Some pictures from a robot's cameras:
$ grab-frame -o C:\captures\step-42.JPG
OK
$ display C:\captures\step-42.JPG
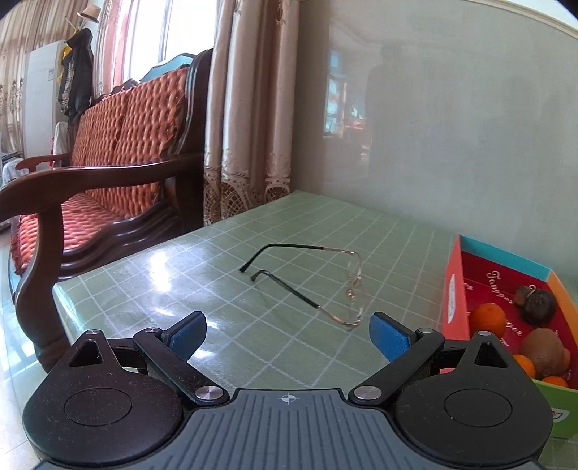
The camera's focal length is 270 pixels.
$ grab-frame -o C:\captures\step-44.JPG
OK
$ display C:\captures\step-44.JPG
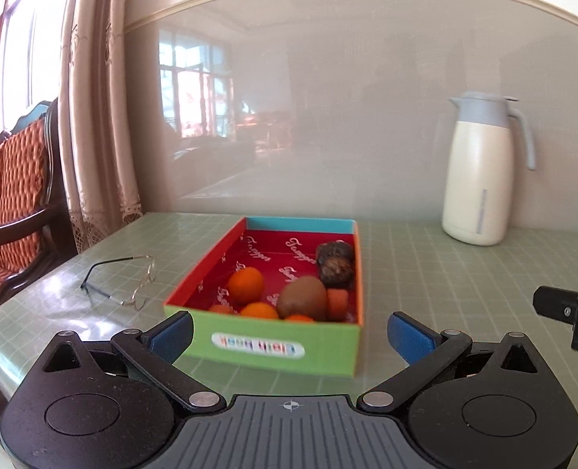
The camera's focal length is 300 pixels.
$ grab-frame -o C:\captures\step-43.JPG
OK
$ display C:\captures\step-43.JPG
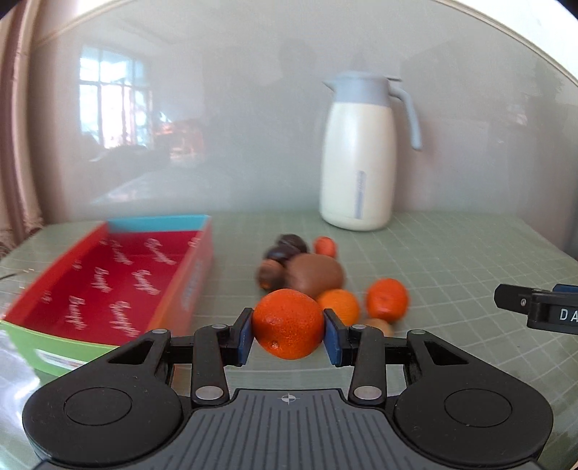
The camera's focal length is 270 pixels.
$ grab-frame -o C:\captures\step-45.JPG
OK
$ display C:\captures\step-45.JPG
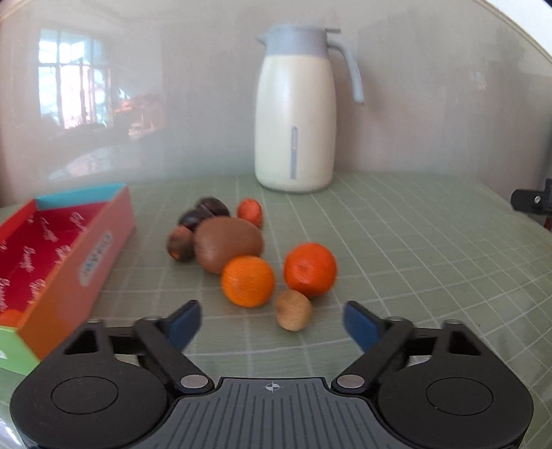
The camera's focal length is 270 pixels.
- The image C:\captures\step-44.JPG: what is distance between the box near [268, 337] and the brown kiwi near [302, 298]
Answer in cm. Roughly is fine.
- About 6 cm.
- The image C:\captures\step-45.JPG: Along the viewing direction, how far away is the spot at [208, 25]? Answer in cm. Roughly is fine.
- I'd say 37 cm.
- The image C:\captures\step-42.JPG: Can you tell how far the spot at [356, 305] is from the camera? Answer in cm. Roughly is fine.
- 25 cm from the camera.
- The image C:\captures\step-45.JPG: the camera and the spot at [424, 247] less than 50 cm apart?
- Yes
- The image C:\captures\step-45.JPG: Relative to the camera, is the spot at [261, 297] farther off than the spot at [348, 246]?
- No
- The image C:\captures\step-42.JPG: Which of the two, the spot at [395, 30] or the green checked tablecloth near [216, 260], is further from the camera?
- The spot at [395, 30] is farther.
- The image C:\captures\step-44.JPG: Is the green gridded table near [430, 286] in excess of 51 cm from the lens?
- No
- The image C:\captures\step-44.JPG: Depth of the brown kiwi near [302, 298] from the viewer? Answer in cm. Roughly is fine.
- It's about 27 cm away.
